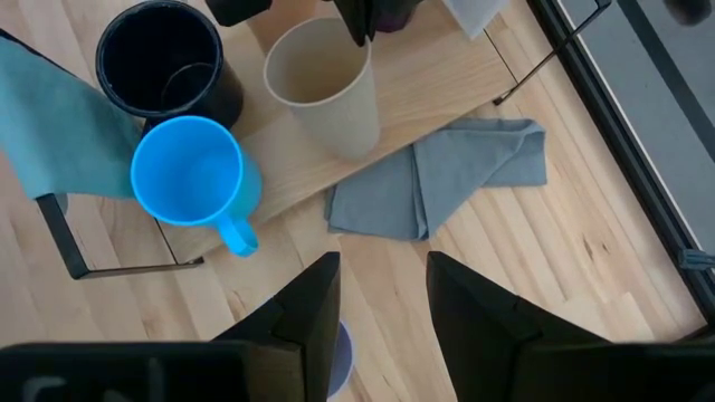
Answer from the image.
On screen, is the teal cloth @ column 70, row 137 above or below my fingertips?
above
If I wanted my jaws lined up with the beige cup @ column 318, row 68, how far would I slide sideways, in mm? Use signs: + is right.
-42
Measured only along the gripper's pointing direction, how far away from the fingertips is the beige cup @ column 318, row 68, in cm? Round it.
24
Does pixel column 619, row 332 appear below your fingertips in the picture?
yes
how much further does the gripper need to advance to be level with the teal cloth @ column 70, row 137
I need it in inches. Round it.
7
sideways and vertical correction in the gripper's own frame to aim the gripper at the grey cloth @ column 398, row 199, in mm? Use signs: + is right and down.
37, 84
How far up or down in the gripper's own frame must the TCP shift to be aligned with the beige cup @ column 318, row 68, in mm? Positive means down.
-54
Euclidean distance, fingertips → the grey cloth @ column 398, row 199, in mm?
306
